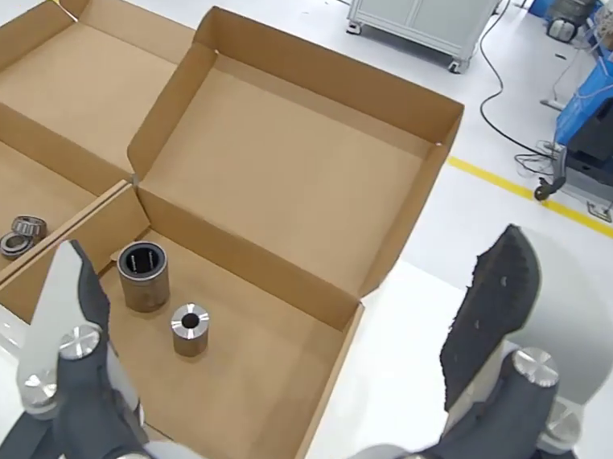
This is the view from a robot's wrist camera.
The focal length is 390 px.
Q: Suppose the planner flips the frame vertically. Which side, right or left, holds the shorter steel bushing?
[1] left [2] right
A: 1
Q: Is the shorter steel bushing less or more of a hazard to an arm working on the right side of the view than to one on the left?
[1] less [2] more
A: 1
